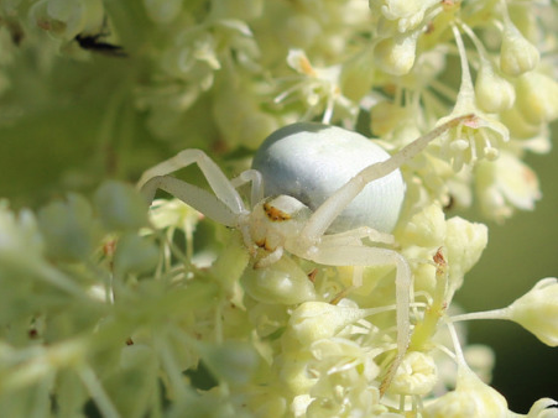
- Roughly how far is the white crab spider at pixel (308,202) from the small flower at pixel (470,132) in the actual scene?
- Approximately 0.7 cm.
